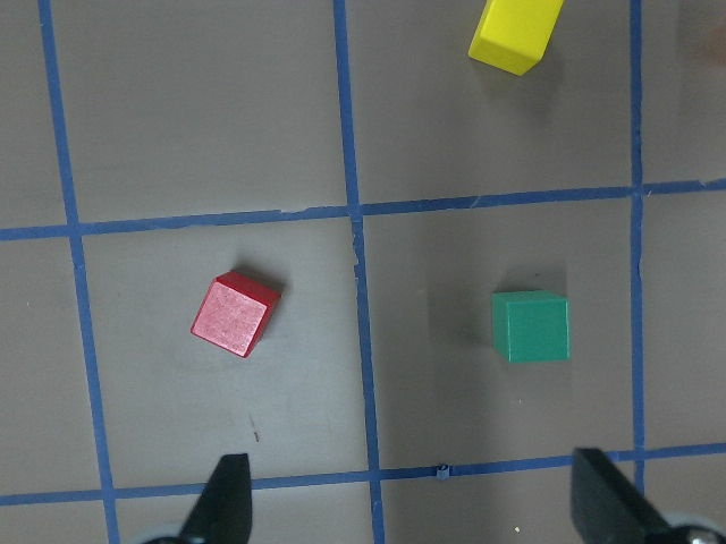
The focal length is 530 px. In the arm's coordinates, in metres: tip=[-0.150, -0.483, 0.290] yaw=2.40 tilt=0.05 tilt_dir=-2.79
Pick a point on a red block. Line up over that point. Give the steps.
Red block: at (238, 305)
Going straight down, the gripper lands at: (376, 315)
Offset right in the picture: about -0.107 m
Offset up in the picture: about 0.018 m
Picture right, in the arm's axes = (cos(yaw), sin(yaw)) = (cos(2.40), sin(2.40)) = (-0.737, 0.675)
Picture up, in the arm's axes = (-sin(yaw), cos(yaw)) = (-0.675, -0.737)
Move = offset right * picture right + offset up * picture up = -0.107 * (-0.737, 0.675) + 0.018 * (-0.675, -0.737) = (0.067, -0.085) m
New position = tip + move = (-0.150, -0.483) + (0.067, -0.085) = (-0.083, -0.568) m
Length of the move = sqrt(0.067^2 + (-0.085)^2) = 0.108 m
Lined up before moving (within 0.02 m)? 0.108 >= 0.02, so no
